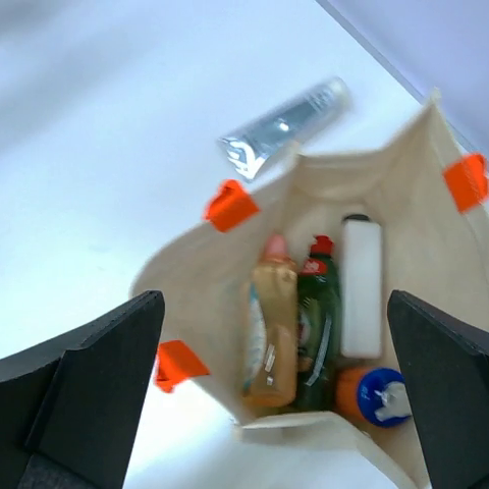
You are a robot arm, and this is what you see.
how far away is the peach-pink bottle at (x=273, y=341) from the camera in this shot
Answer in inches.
16.5 in

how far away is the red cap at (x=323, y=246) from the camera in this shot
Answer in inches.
19.0 in

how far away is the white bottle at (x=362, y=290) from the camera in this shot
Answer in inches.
17.8 in

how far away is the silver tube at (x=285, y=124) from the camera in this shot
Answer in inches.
22.5 in

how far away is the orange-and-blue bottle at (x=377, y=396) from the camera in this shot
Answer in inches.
14.9 in

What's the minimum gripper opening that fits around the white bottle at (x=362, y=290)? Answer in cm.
4.5 cm

